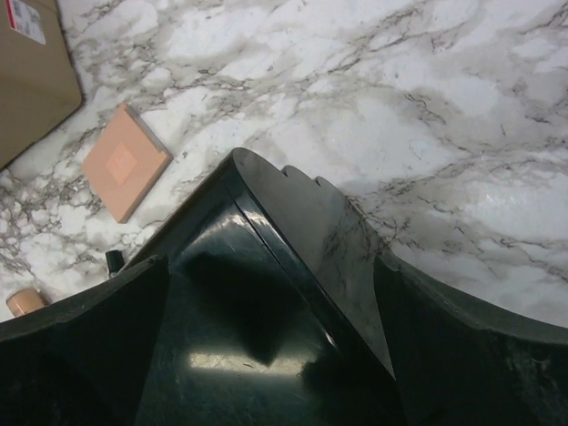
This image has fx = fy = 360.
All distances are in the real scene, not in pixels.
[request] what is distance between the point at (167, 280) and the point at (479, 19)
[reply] 30.2 cm
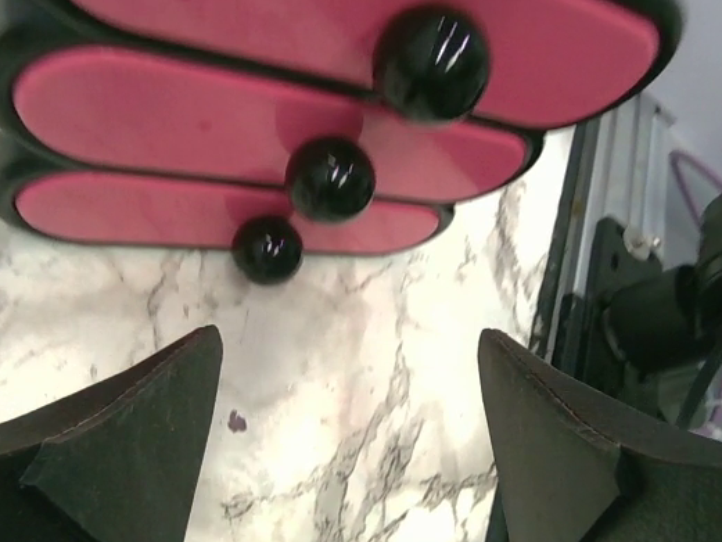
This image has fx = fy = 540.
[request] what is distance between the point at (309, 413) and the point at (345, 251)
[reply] 8.0 cm
